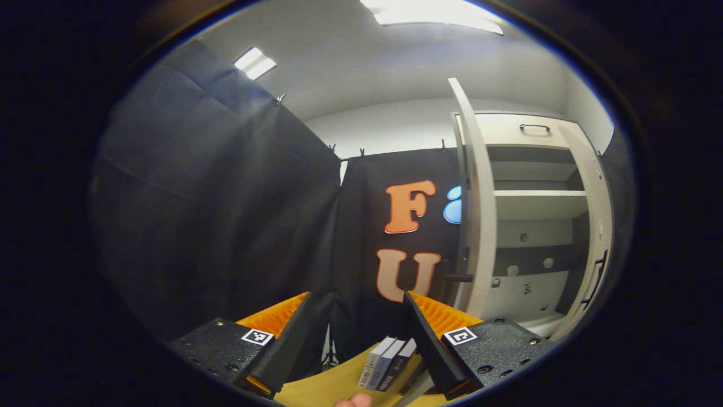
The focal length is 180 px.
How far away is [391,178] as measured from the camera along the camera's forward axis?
1020mm

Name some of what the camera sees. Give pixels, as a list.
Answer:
- white cabinet [531,254]

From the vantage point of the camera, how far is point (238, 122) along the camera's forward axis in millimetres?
444

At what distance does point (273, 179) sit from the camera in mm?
594

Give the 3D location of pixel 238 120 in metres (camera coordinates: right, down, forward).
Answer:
(-0.416, -0.331, 0.443)

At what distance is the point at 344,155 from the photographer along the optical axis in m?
1.304

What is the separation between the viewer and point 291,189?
0.688 m

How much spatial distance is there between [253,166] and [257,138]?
0.428ft

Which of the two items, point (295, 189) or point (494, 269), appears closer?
point (494, 269)

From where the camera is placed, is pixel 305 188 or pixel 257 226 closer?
pixel 257 226

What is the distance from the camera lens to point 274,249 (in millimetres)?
541

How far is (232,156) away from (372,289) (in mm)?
878

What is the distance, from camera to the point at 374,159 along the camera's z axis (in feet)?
3.788

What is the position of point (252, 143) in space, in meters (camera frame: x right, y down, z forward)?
(-0.373, -0.246, 0.511)

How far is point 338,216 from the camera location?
39.10 inches

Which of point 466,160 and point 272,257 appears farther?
point 272,257

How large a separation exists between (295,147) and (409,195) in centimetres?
63.2

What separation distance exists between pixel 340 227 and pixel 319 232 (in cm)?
16.1
